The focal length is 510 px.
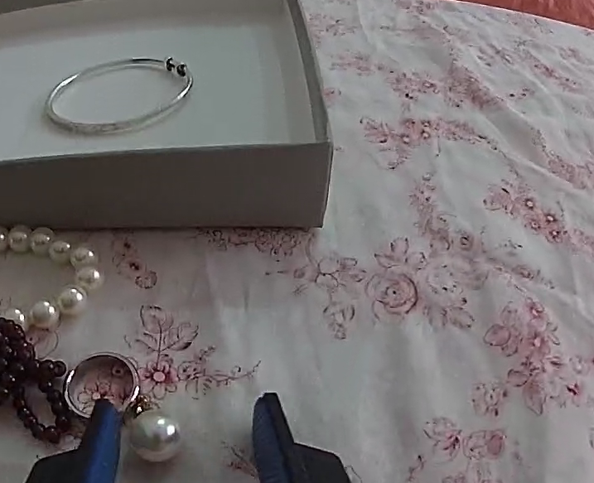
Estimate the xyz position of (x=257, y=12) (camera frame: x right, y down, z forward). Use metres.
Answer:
(-0.020, -0.146, 0.304)

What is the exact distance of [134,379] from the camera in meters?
0.13

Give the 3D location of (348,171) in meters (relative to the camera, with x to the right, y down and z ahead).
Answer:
(0.021, -0.028, 0.204)

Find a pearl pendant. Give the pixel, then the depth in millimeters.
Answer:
(156, 434), 114 millimeters

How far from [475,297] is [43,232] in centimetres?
14.8

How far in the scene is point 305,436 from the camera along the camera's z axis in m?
0.13

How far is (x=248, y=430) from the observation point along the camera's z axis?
0.13 m

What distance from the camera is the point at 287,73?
0.25 m

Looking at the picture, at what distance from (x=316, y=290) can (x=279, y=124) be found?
0.297ft

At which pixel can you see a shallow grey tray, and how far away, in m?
(23, 198), 0.155 m

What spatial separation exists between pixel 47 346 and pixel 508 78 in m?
0.28

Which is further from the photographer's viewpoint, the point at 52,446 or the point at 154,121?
the point at 154,121

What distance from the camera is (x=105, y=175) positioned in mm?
151

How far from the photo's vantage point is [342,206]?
0.617ft

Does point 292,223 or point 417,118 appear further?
point 417,118

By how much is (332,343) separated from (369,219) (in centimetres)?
5.5

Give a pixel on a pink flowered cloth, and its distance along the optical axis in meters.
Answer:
(520,260), 0.175 meters

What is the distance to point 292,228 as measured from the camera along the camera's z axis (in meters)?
0.18

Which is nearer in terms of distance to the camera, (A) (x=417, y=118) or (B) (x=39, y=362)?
(B) (x=39, y=362)

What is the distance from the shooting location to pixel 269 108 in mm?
230
